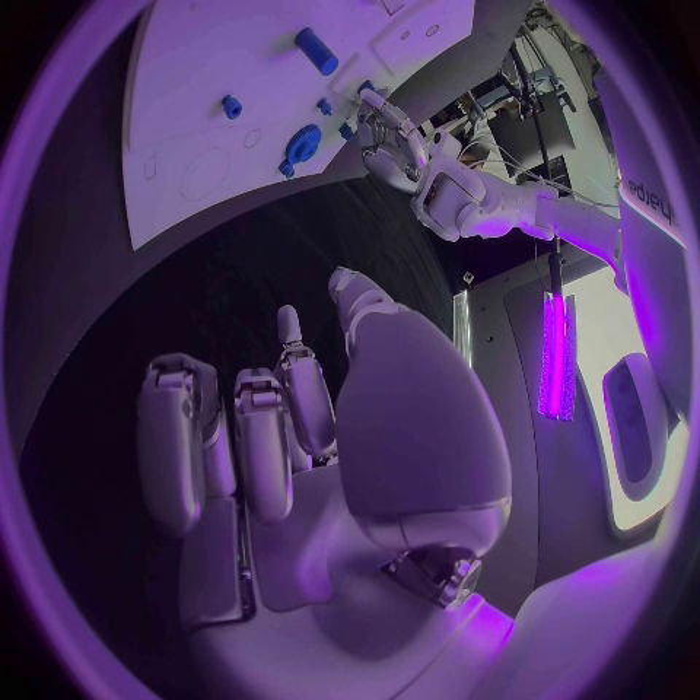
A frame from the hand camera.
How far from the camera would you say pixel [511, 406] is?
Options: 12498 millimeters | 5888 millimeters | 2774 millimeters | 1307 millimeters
1307 millimeters
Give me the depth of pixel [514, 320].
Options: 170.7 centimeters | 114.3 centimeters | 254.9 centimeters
170.7 centimeters
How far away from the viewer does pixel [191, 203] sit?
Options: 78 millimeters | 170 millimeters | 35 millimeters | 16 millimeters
170 millimeters
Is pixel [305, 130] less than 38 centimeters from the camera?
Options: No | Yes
Yes
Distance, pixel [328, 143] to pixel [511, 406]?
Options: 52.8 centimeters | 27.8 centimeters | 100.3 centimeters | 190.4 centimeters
190.4 centimeters
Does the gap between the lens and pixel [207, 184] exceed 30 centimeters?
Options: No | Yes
No
